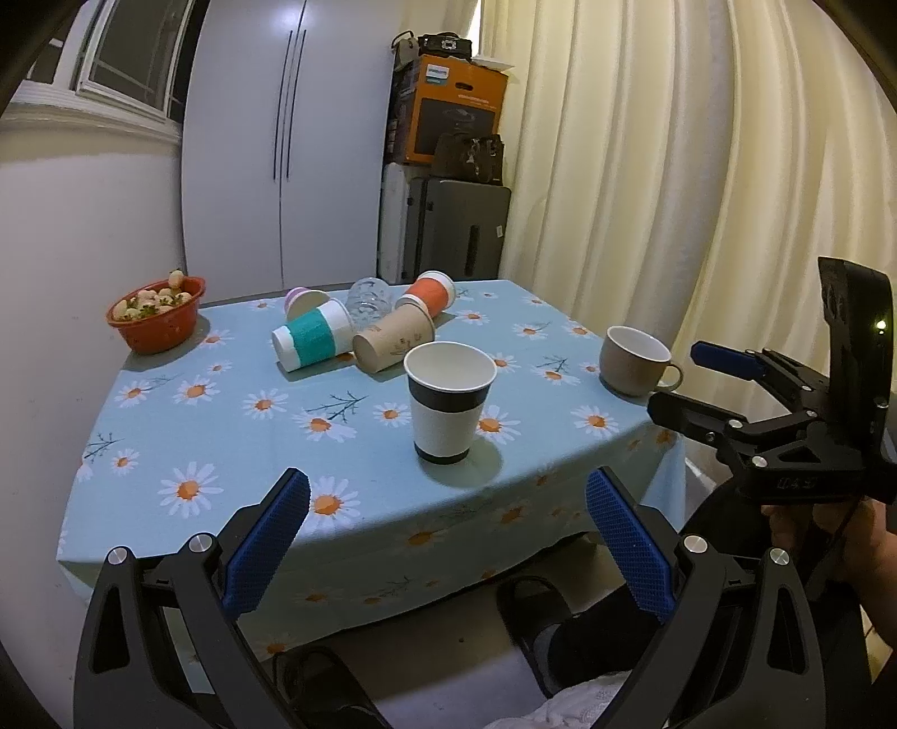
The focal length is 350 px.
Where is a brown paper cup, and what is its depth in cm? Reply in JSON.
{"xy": [406, 327], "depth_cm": 41.2}
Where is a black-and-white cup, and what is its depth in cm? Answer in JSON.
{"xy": [449, 375], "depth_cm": 29.7}
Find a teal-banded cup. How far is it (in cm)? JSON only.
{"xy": [319, 335], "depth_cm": 38.6}
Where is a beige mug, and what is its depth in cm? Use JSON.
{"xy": [633, 360], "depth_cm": 39.7}
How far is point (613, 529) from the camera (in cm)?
8.7
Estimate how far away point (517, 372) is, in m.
0.46
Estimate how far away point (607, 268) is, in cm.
103.5
